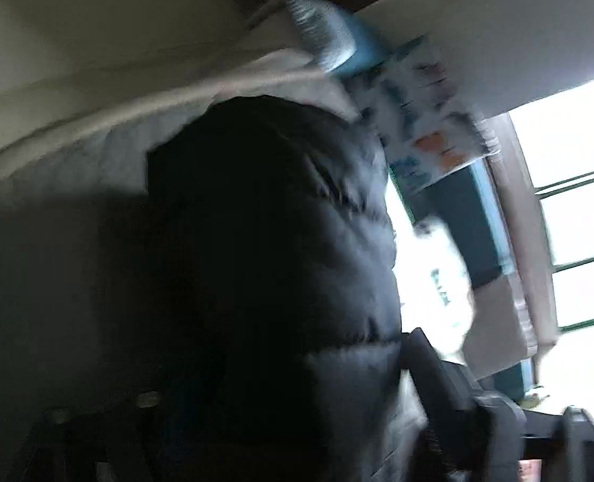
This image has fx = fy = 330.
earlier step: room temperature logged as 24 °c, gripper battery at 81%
Input: Please verify whether the lens is less than 2 m from the surface at (506, 32).
Output: yes
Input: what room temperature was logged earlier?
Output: the room temperature was logged as 24 °c.
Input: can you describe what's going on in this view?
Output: a dark, puffy quilted item fills the middle of the view, lying on a greyish fabric surface. behind it are some cushions and a bright window, and the dark gripper parts show along the bottom. the picture is tilted and a bit blurry.
Input: Check whether the distance from the camera to the surface at (380, 3) is below 3 m.
Output: yes
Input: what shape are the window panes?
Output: rectangular
Input: Need depth of the dark sleeve located at (293, 276) from the camera. [m] Reply in plain English.
Output: Close to 0.083 m.
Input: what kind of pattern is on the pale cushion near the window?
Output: blue and orange printed shapes
